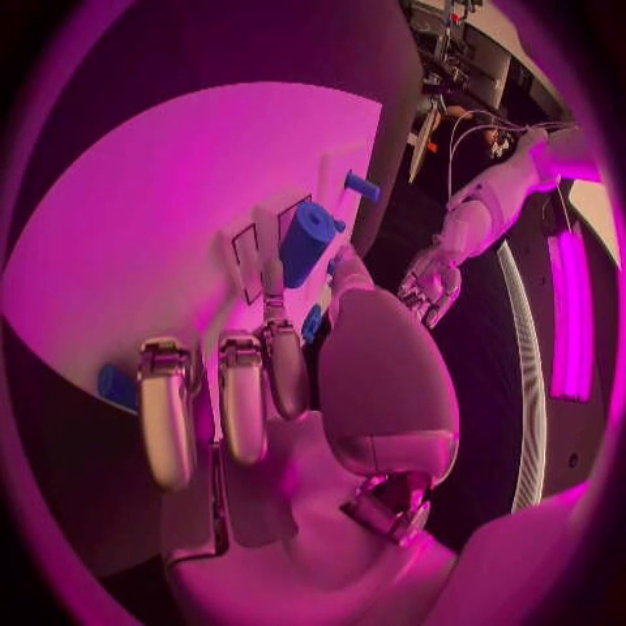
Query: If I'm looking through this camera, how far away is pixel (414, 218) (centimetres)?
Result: About 136.8 centimetres.
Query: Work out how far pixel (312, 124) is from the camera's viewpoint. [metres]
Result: About 0.112 metres.
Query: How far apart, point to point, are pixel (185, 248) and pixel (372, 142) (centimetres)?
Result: About 28.6 centimetres.
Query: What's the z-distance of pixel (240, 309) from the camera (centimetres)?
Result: About 15.3 centimetres.
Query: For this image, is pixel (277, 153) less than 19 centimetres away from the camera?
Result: Yes.
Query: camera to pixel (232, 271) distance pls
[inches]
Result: About 4.8 inches.
